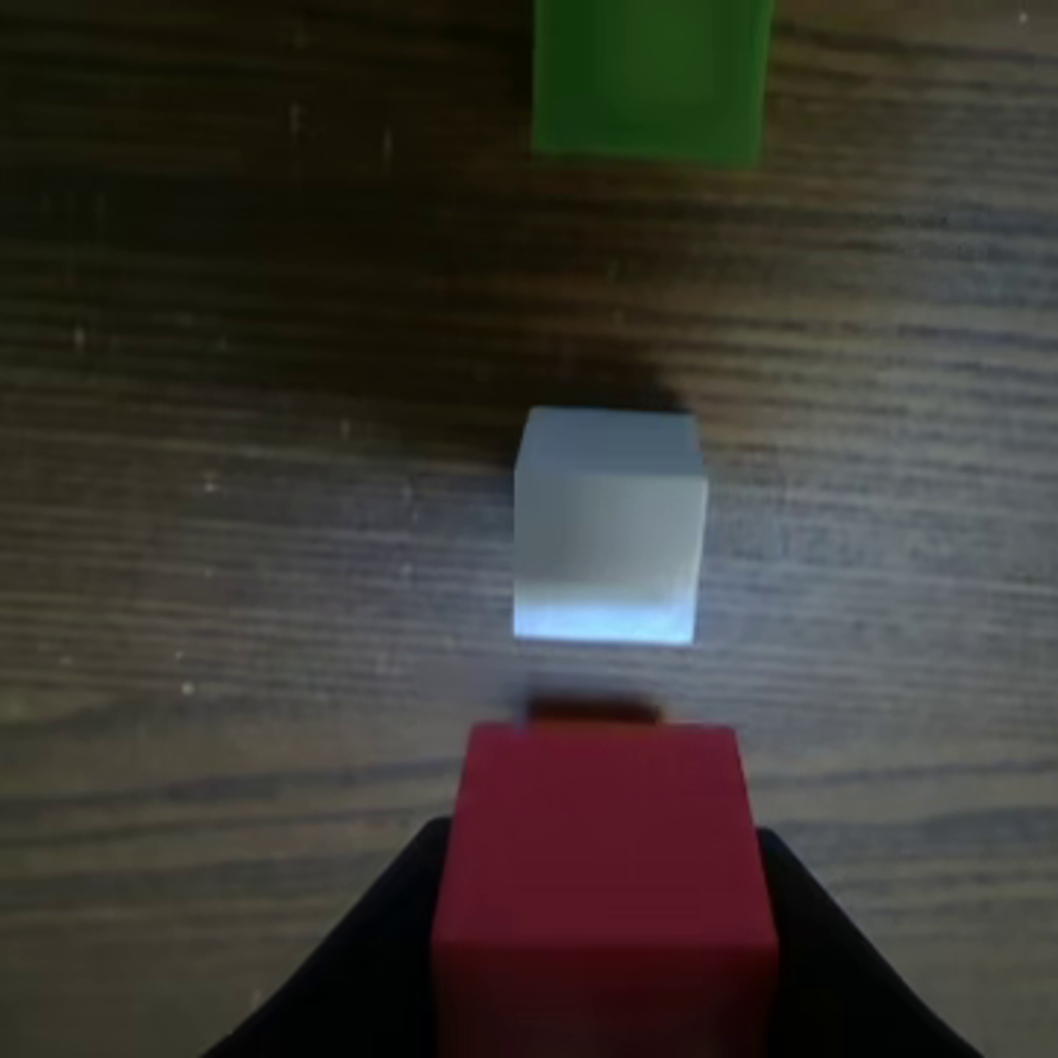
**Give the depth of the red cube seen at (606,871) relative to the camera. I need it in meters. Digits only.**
0.080

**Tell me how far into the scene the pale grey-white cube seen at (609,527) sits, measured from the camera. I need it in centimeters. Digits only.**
12.7

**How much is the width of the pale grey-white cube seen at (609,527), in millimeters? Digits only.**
25

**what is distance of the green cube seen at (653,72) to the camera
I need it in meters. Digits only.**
0.104

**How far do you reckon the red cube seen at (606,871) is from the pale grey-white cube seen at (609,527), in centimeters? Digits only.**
5.5

